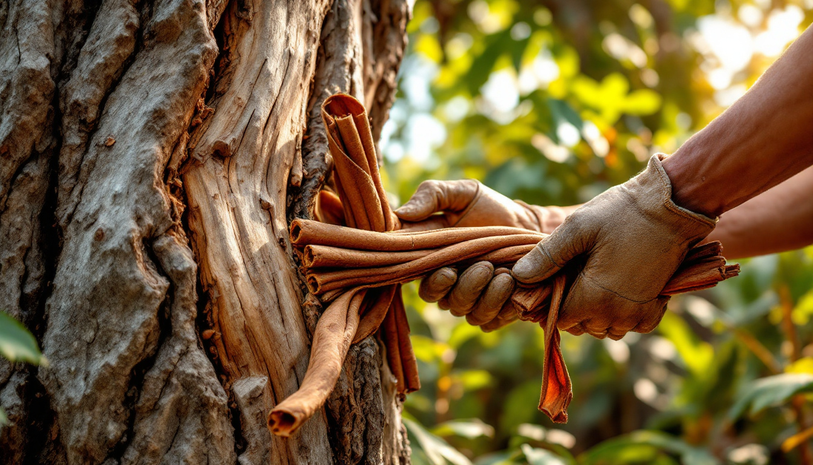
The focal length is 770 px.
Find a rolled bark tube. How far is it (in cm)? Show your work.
Position in the image: (392, 240)
Opposite edges: (290, 235), (546, 235)
Size in the image = 546 - 290 = 256 px
Physical size ≈ 24.4 cm
Distance from the camera = focal length × physical size / size in the image = 770 × 24.4 / 256 = 73.4 cm
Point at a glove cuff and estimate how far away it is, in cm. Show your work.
Position in the image: (662, 200)
Opposite edges: (640, 174), (702, 238)
Size in the image = √((702 - 640)² + (238 - 174)²) = 89 px
Physical size ≈ 8.7 cm
Distance from the camera = focal length × physical size / size in the image = 770 × 8.7 / 89 = 75.3 cm
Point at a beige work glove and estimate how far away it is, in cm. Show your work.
Position in the image: (619, 255)
Opposite edges: (559, 327), (671, 184)
Size in the image = √((671 - 559)² + (327 - 184)²) = 182 px
Physical size ≈ 17.7 cm
Distance from the camera = focal length × physical size / size in the image = 770 × 17.7 / 182 = 74.9 cm
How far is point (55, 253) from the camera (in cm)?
67.5
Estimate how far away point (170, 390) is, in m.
0.64
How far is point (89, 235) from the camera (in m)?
0.65
